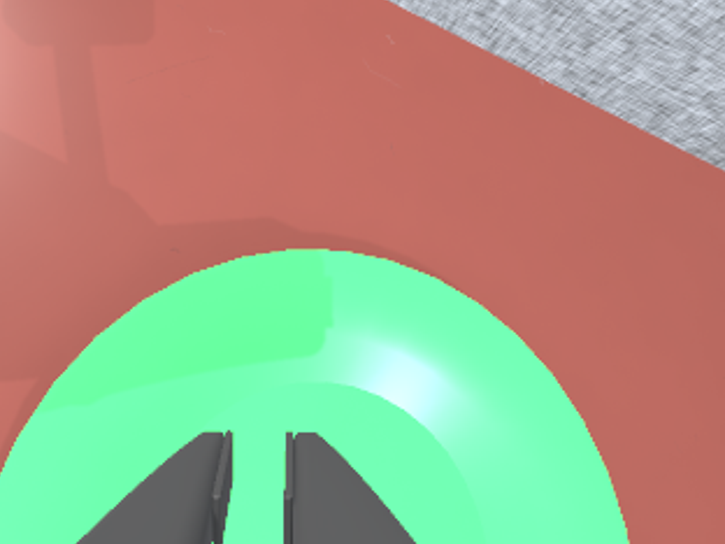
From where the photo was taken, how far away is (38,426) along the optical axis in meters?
0.217

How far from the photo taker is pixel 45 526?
0.217m

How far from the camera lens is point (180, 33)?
28.8cm

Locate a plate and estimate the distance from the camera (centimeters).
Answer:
[338, 375], 27.2 centimeters

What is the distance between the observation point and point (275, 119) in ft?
0.965
